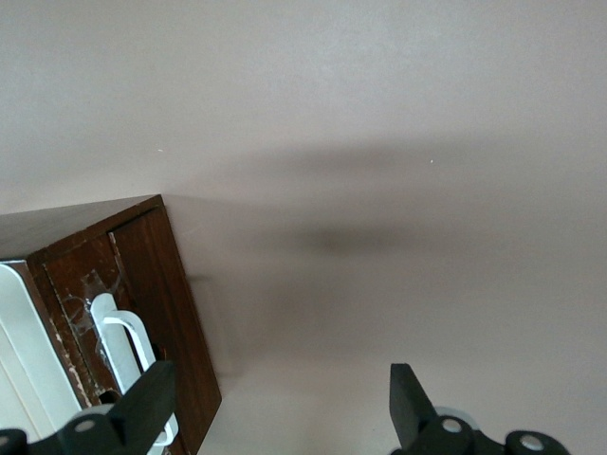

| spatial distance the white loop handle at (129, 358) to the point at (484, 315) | 42.8 cm |
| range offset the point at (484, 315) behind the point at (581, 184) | 7.6 cm |
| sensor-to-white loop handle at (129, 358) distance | 38.1 cm |
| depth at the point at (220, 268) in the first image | 51.4 cm |
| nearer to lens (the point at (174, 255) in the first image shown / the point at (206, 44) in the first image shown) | The point at (206, 44) in the first image shown |
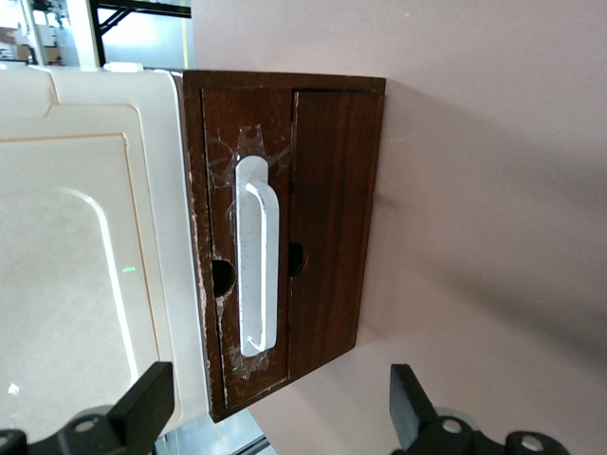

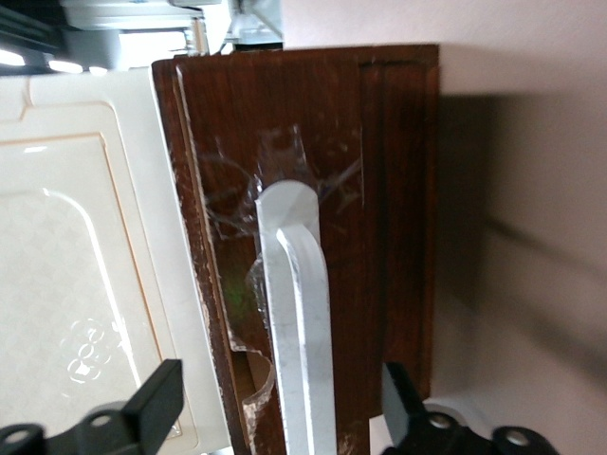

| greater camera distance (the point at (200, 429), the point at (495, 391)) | The point at (200, 429) |
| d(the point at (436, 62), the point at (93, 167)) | 26.1 cm |
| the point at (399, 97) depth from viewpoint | 27.8 cm |
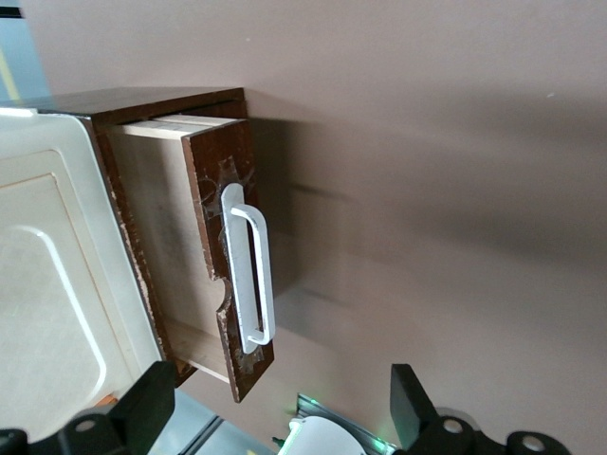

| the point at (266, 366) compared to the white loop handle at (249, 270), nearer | The white loop handle at (249, 270) |
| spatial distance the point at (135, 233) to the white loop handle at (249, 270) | 12.6 cm |
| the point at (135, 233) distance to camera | 38.6 cm |
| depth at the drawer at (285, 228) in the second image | 36.1 cm |
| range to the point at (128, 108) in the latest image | 35.0 cm |
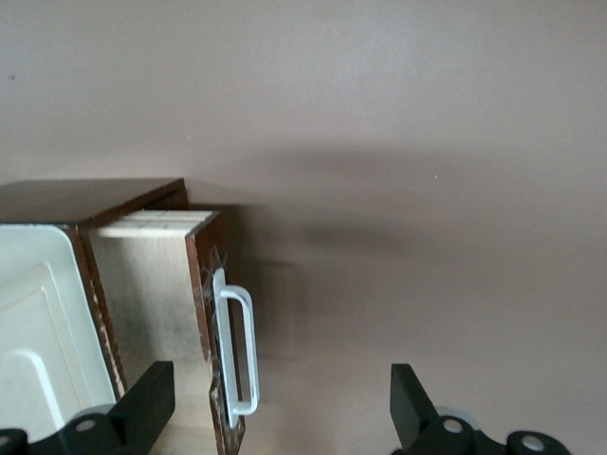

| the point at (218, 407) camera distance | 41.1 cm |
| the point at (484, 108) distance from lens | 43.1 cm |
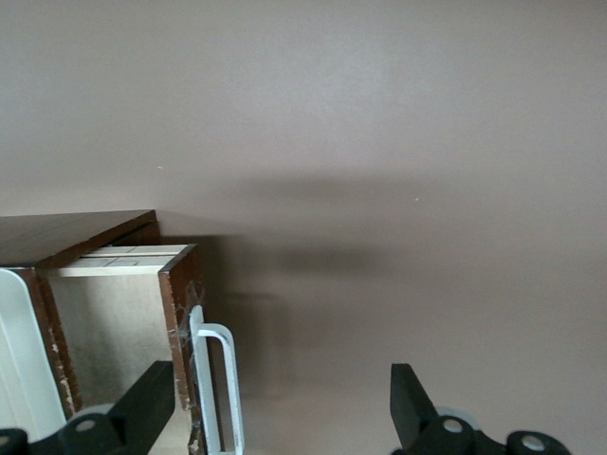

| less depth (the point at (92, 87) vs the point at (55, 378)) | The point at (55, 378) |
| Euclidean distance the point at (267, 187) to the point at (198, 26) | 20.2 cm |
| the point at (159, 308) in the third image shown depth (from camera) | 29.1 cm |
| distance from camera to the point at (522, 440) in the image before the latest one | 9.7 cm |
